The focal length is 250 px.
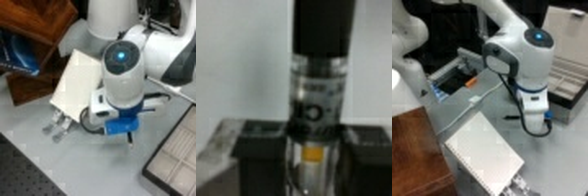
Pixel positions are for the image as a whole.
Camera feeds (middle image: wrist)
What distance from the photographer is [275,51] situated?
0.131 metres

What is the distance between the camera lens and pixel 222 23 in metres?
0.126

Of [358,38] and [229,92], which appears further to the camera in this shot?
[229,92]

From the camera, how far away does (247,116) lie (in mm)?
154

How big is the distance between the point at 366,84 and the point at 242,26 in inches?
2.83

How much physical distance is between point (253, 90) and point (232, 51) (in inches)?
0.98

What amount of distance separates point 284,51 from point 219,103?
0.176 feet

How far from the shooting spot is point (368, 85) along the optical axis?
0.449 ft

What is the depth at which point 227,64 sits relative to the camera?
0.137 metres

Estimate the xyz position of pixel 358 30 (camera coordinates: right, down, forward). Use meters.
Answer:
(0.027, -0.037, 0.121)

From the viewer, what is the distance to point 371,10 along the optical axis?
11.6cm

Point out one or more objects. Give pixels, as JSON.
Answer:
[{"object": "pen", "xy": [319, 82]}]

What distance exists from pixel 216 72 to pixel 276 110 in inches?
1.59

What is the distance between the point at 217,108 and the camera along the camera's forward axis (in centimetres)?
15.3

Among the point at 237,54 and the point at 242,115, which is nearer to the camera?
the point at 237,54

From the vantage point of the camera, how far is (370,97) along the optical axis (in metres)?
0.140

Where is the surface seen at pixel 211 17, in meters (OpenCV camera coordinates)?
(-0.045, -0.044, 0.125)
